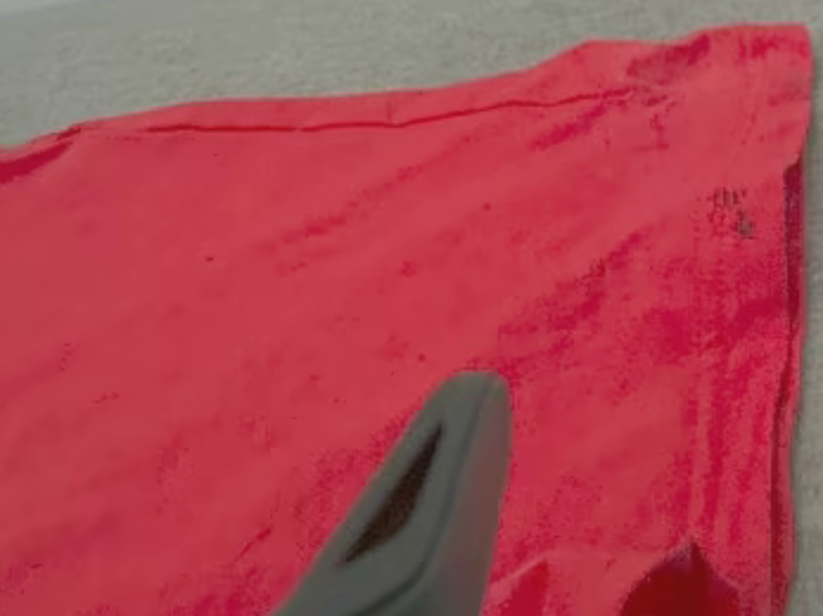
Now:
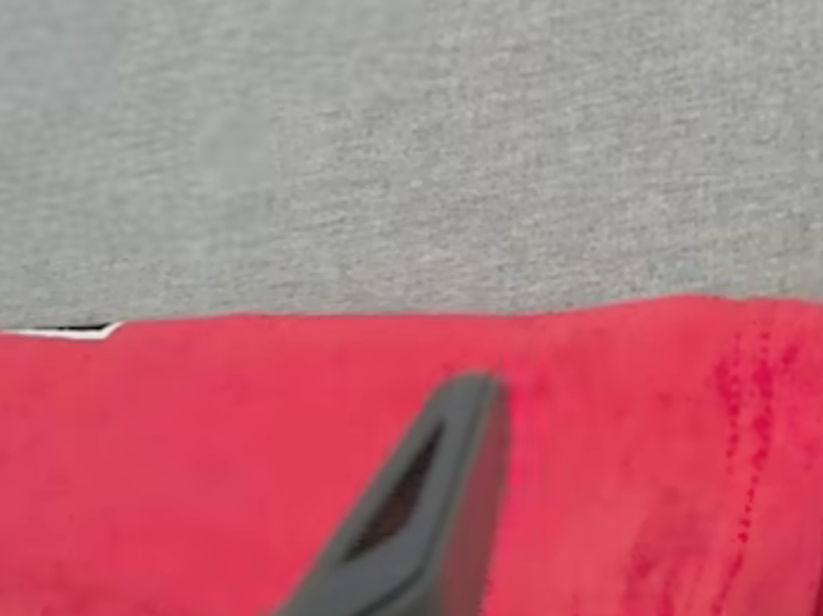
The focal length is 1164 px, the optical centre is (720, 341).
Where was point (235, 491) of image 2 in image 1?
out of view
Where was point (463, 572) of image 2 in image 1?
on the gripper
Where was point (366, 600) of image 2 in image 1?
on the gripper
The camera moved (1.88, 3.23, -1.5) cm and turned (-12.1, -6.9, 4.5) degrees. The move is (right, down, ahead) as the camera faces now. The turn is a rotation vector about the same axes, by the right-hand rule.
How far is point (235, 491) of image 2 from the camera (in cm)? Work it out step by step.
Same point in image 1: out of view, so can't triangulate
Depth by eye ≈ 20.8 cm
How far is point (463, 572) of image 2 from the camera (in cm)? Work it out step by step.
Same point in image 1: it moves with the camera, so can't triangulate
Depth by eye ≈ 9.0 cm
